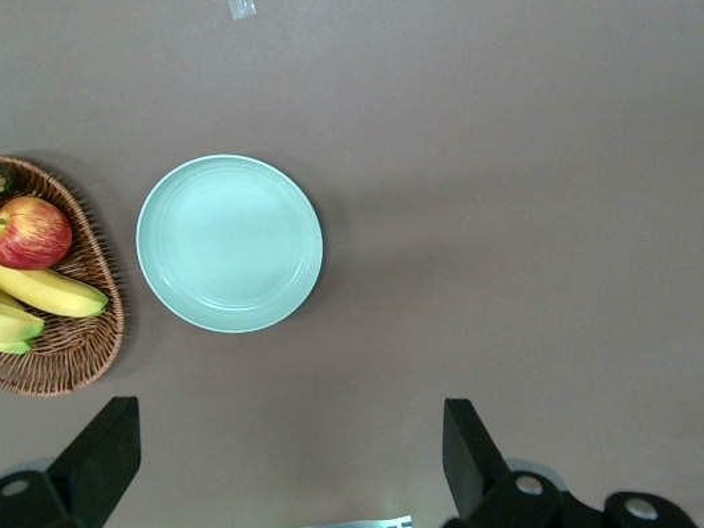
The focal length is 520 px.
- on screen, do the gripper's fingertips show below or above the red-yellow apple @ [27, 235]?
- below
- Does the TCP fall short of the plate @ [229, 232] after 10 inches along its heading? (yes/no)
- yes
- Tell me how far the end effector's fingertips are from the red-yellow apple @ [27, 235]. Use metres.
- roughly 0.437 metres
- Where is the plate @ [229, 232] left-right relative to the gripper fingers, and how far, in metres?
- 0.096 metres left
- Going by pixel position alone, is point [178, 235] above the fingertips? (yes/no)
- yes
